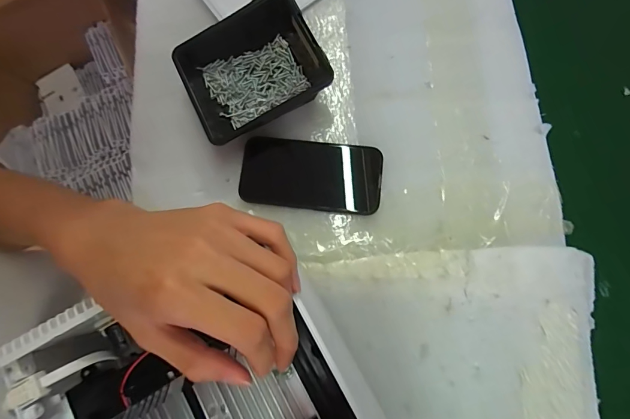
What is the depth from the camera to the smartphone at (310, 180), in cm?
39.2
